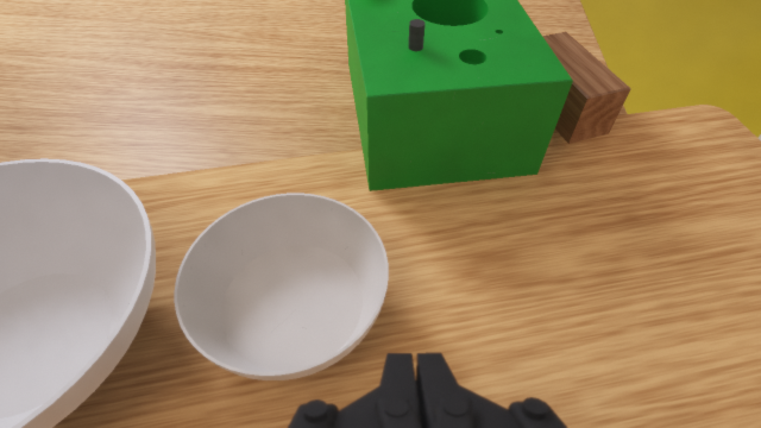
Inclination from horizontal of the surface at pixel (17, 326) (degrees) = 0
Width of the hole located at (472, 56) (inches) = 0.6
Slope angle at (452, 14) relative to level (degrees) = 90
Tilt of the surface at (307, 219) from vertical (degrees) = 23
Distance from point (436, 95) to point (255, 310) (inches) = 5.1
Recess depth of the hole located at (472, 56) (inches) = 0.3
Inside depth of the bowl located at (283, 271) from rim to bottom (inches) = 1.0
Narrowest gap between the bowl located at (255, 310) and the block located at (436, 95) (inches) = 1.6
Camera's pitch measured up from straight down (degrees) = 39
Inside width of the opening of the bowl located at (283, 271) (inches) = 3.3
